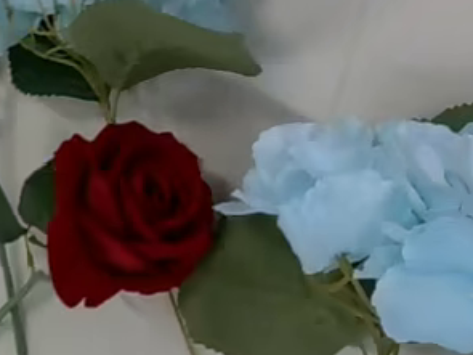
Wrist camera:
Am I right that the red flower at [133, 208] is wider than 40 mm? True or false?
True.
